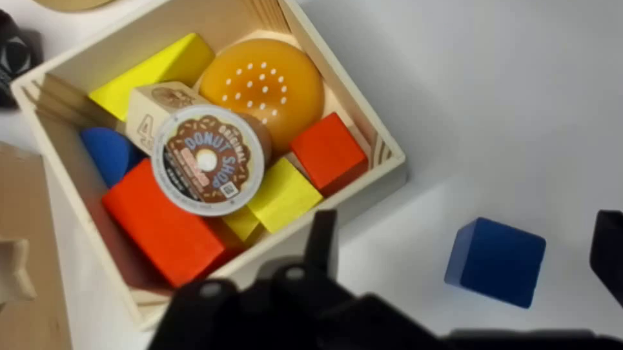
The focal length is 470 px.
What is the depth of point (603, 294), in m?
0.247
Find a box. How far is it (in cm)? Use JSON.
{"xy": [237, 6], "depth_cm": 25.3}
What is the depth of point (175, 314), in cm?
9.9
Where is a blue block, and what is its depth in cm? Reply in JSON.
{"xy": [495, 261], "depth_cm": 19.1}
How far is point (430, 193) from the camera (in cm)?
26.0
